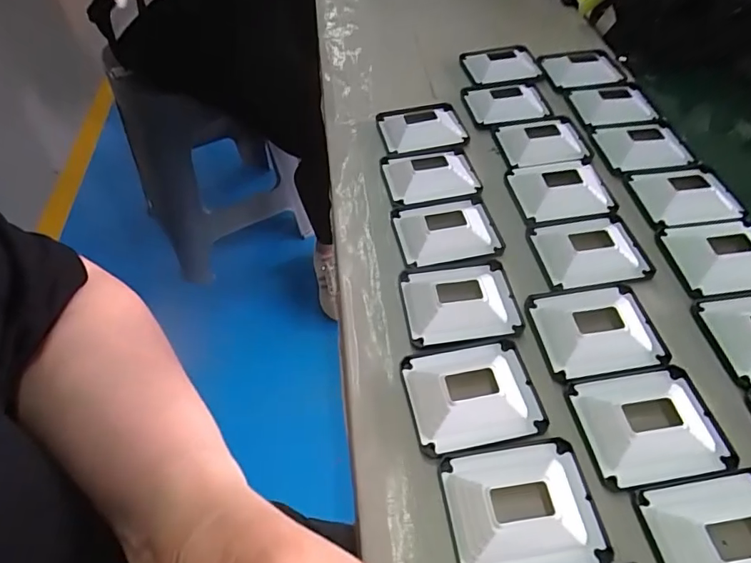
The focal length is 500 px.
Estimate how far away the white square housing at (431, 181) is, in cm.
45.5
